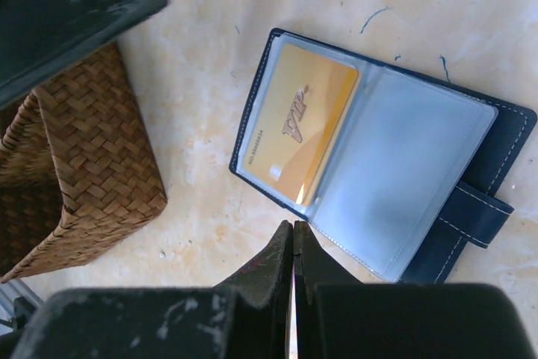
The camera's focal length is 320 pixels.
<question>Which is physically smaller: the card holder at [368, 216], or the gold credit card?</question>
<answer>the gold credit card</answer>
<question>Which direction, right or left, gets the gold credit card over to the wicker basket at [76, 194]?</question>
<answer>left</answer>
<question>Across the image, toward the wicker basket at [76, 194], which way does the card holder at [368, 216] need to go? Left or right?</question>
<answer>left</answer>
